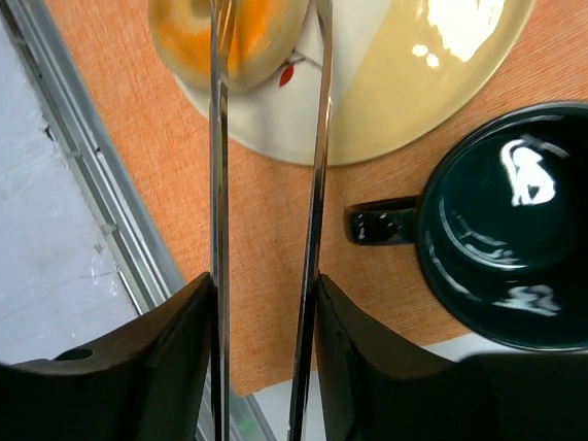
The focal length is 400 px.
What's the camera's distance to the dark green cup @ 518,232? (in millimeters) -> Maybe 206 mm.
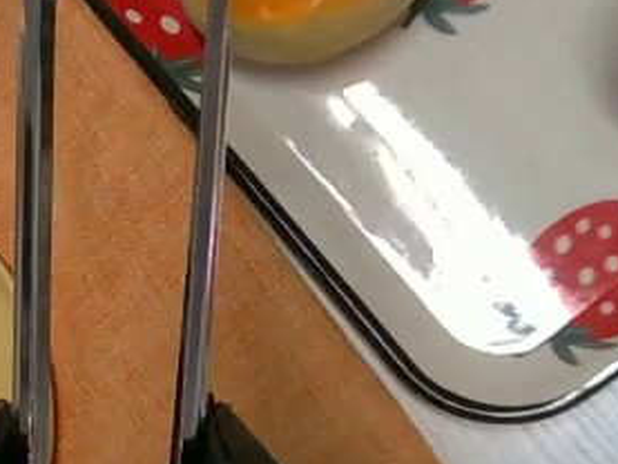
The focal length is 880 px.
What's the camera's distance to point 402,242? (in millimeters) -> Maybe 338 mm.
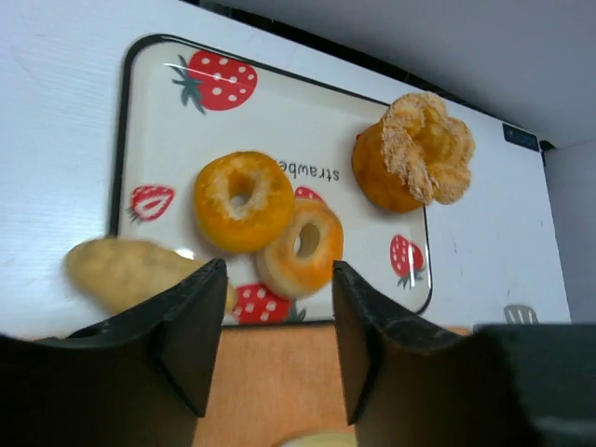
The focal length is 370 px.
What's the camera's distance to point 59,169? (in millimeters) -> Maybe 286 mm.
